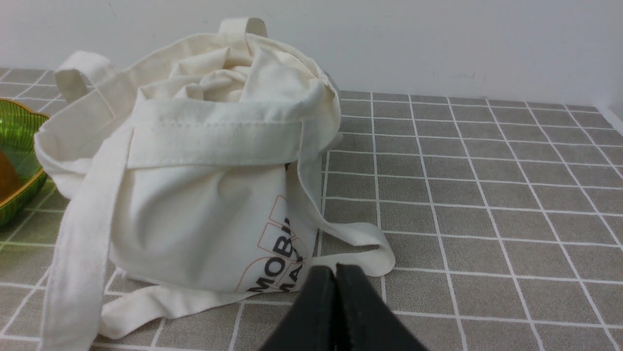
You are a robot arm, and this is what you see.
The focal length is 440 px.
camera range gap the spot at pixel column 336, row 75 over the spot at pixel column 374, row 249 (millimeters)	238
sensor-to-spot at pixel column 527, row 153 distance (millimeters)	464
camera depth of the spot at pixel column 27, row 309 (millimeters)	298
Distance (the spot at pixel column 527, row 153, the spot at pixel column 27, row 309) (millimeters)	460
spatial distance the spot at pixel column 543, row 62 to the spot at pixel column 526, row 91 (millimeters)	41
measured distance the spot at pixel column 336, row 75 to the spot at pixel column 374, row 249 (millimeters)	307
